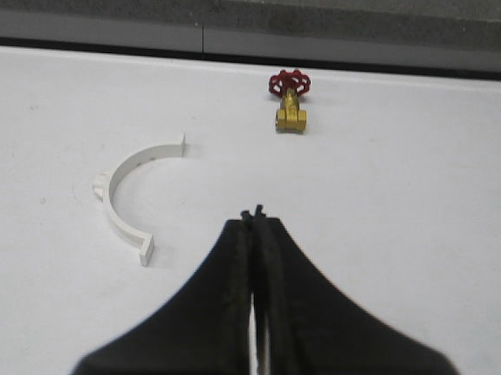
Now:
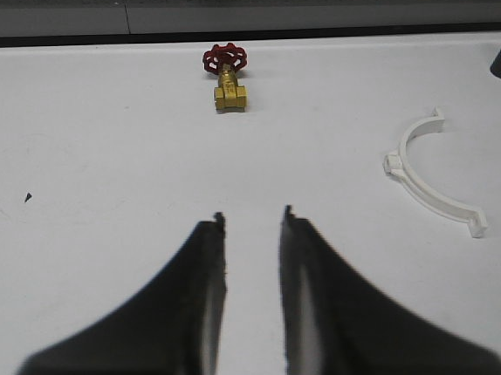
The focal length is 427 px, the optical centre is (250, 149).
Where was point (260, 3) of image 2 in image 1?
[329, 36]
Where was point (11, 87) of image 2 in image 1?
[94, 89]
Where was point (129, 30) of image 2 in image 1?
[204, 49]
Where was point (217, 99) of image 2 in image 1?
[278, 120]
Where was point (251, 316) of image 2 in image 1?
hidden
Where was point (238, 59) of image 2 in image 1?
[302, 85]
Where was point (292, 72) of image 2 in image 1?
[352, 104]
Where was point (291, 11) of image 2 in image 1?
[358, 47]
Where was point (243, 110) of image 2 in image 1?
[302, 133]
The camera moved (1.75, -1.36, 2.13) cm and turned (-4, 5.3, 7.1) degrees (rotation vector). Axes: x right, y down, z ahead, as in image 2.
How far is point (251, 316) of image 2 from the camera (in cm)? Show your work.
Same point in image 1: hidden, so can't triangulate
Depth by eye ≈ 33.2 cm
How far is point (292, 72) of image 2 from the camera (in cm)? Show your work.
Same point in image 1: (352, 104)
Lens distortion: small
Corrected for the turn = (352, 104) rotated by (4, -5.3, -7.1) degrees = (304, 65)
Shift in x = 304 - 292 = 12 px
Pixels from centre = 304 - 250 = 54 px
Depth = (focal length · move right - pixels from centre · move ahead) / shift = (427 · 1.75 - 54 · 2.13) / 12 = (747.25 - 115.02) / 12 = 632.23 / 12 = 52.7 cm
